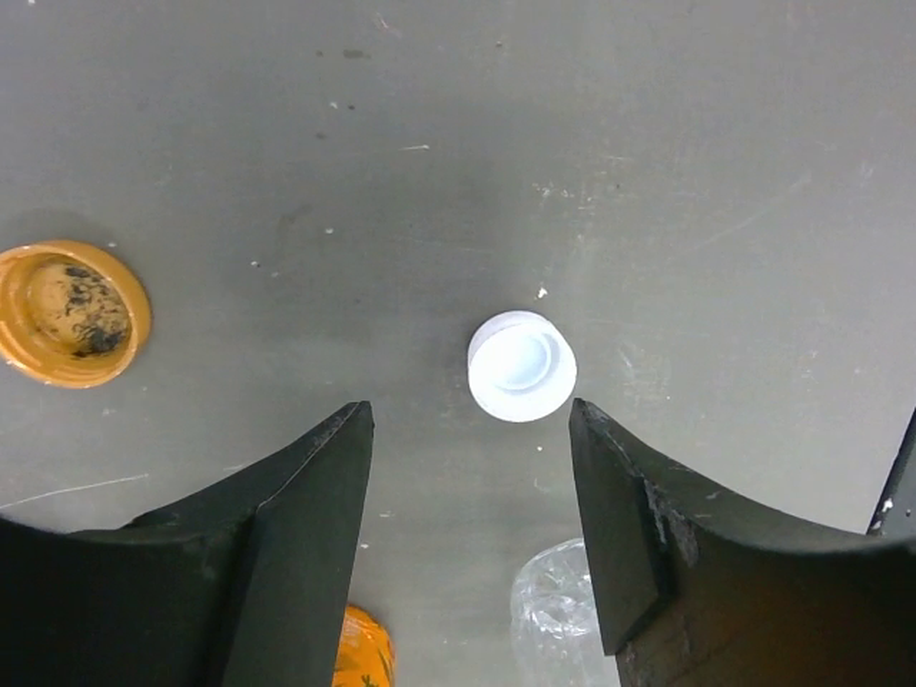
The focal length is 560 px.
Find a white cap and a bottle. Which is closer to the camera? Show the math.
White cap: at (520, 358), depth ≈ 16.1 cm
Bottle: at (558, 650), depth ≈ 23.0 cm
Comparison: 16.1 < 23.0
Closer to the camera: white cap
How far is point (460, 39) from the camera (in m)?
0.14
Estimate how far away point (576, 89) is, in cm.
14.4
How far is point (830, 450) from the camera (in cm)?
19.6
